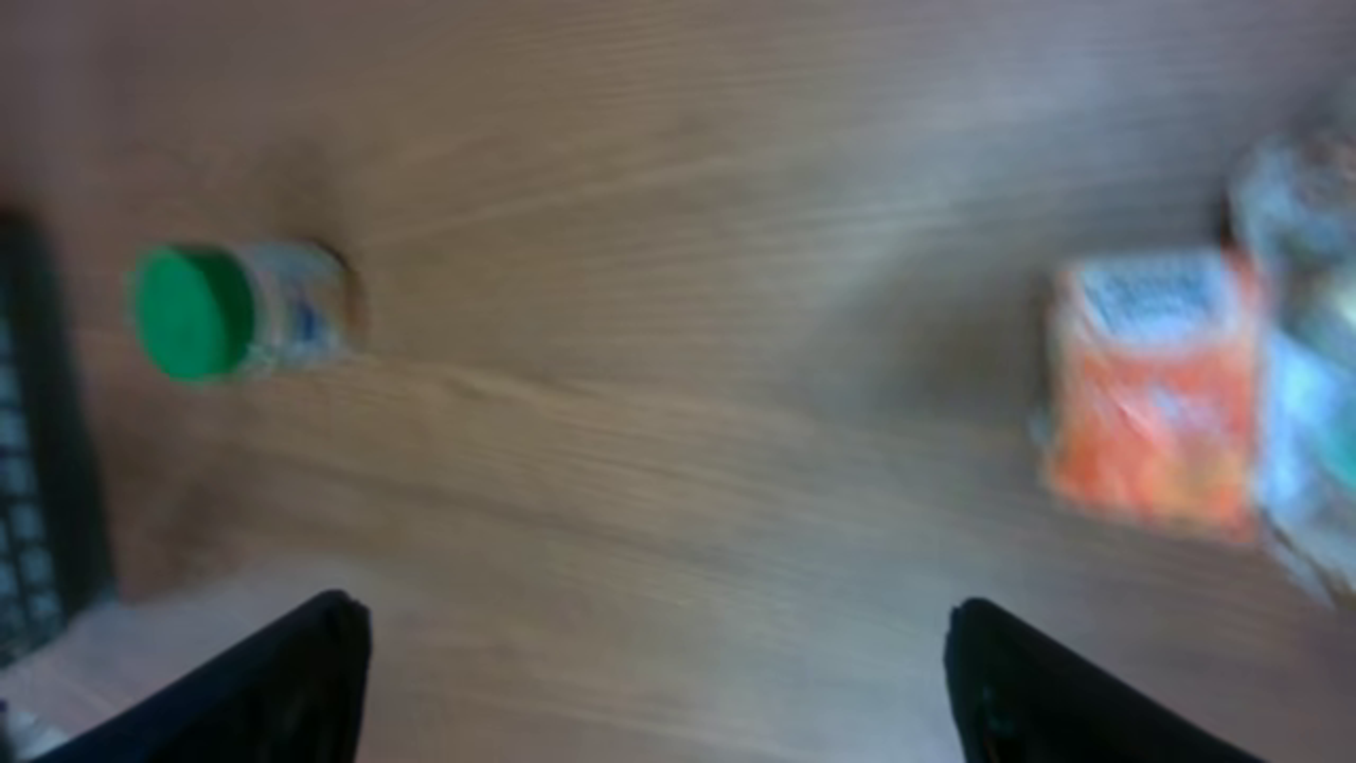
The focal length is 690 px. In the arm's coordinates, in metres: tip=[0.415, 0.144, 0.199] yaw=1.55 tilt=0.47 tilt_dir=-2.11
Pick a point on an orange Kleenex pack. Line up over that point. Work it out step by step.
Orange Kleenex pack: pixel (1160, 314)
Where the gripper would land: (880, 375)
Error right in the picture ~ 0.081 m
Error up in the picture ~ 0.033 m
Picture right, in the arm's axes = (cos(yaw), sin(yaw)) = (cos(1.55), sin(1.55)) = (0.021, 1.000)
Picture up, in the arm's axes = (-sin(yaw), cos(yaw)) = (-1.000, 0.021)
Move = error right * picture right + error up * picture up = 0.081 * (0.021, 1.000) + 0.033 * (-1.000, 0.021) = (-0.031, 0.082) m
Target = tip + move = (0.415, 0.144) + (-0.031, 0.082) = (0.384, 0.226) m
Distance to move = sqrt((-0.031)**2 + 0.082**2) = 0.088 m
Already lined up (within 0.02 m)? 0.088 >= 0.02, so no
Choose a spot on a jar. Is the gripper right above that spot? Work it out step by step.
Jar: pixel (242, 308)
Where the gripper would land: (880, 375)
Error right in the picture ~ -0.290 m
Error up in the picture ~ 0.019 m
Picture right, in the arm's axes = (cos(yaw), sin(yaw)) = (cos(1.55), sin(1.55)) = (0.021, 1.000)
Picture up, in the arm's axes = (-sin(yaw), cos(yaw)) = (-1.000, 0.021)
Move = error right * picture right + error up * picture up = -0.290 * (0.021, 1.000) + 0.019 * (-1.000, 0.021) = (-0.025, -0.290) m
Target = tip + move = (0.415, 0.144) + (-0.025, -0.290) = (0.390, -0.146) m
Distance to move = sqrt((-0.025)**2 + (-0.290)**2) = 0.291 m
Lined up (within 0.02 m)? 0.291 >= 0.02, so no
